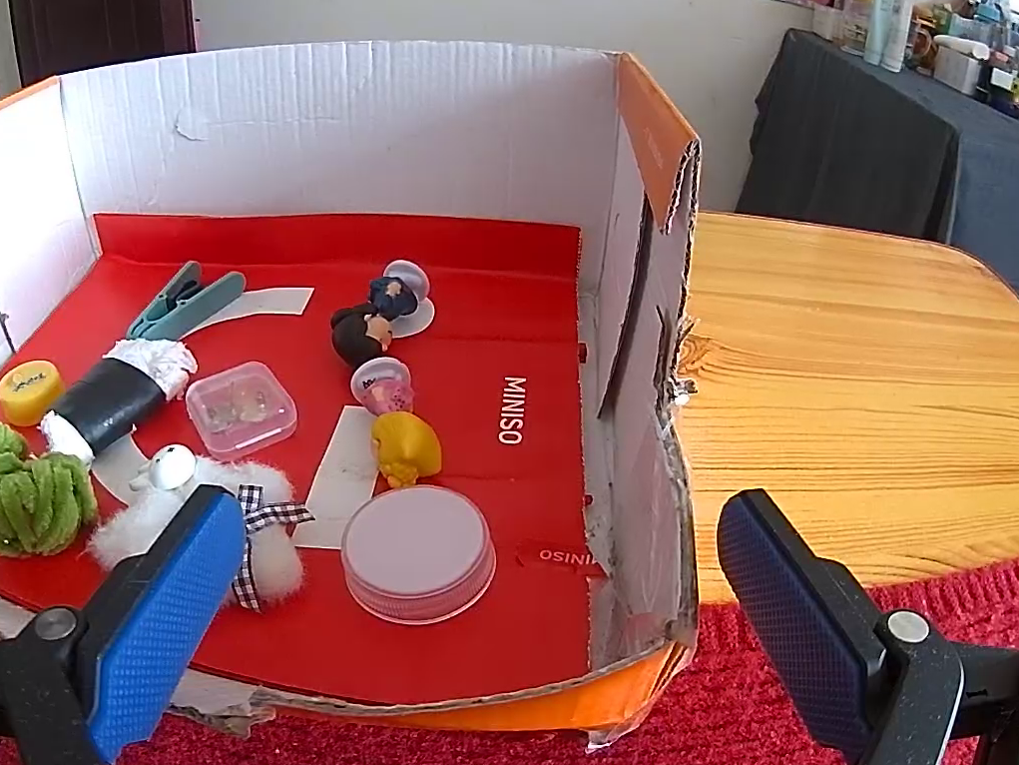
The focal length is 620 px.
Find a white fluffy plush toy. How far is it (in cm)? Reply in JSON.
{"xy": [273, 570], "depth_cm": 14.3}
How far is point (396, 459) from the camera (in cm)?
17.5
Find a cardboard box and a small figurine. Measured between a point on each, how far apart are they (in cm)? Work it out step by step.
Cardboard box: at (440, 129), depth: about 24.9 cm
Small figurine: at (407, 449), depth: about 17.5 cm
Difference in the image plane: about 12.0 cm
Depth difference = 24.9 - 17.5 = 7.4 cm
Straight-line distance = sqrt(difference in the image plane^2 + depth difference^2) = sqrt(12.0^2 + 7.4^2) = 14.1 cm
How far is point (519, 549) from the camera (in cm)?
16.1
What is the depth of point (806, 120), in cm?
93.3
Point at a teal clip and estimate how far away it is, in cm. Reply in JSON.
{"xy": [185, 305], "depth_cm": 24.2}
